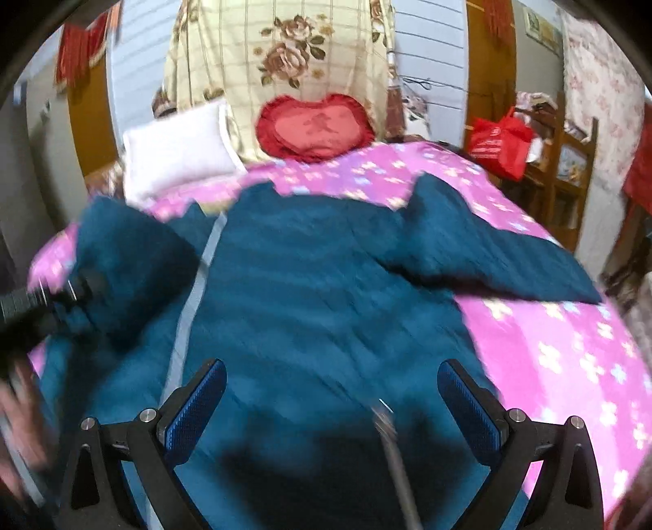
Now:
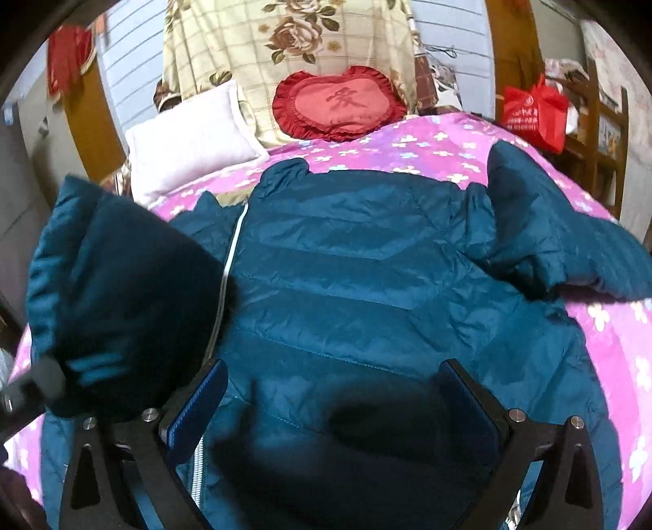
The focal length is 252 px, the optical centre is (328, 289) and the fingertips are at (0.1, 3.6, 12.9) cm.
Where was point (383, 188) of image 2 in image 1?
[328, 209]
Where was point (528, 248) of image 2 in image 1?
[413, 250]
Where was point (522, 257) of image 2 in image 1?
[407, 256]
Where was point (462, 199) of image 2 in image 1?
[385, 218]
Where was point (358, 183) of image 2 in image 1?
[310, 204]
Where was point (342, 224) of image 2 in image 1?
[290, 233]
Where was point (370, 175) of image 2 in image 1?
[321, 199]
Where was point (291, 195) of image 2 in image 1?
[258, 209]
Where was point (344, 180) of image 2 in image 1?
[299, 202]
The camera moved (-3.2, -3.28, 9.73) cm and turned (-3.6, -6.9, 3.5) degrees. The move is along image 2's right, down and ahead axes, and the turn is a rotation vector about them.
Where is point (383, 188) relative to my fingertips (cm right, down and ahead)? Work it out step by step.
Match in image 1: (328, 209)
Lens distortion: too large to triangulate
Depth by eye ≈ 28.1 cm
Right of the camera ≈ 6.7 cm
Down from the camera ≈ -12.2 cm
Offset = (right, down, depth) − fingertips = (6.7, -12.2, 28.1) − (0.1, 3.6, 12.9) = (6.6, -15.8, 15.2) cm
Would closing now pinch that exact spot? no
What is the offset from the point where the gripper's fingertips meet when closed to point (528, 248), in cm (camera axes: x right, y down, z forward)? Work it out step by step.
Match in image 1: (413, 250)
Lens distortion: too large to triangulate
Depth by eye ≈ 13.6 cm
Right of the camera ≈ 14.3 cm
Down from the camera ≈ -2.9 cm
Offset = (right, down, depth) − fingertips = (14.3, -2.9, 13.6) − (0.1, 3.6, 12.9) = (14.2, -6.5, 0.7) cm
Would closing now pinch that exact spot? no
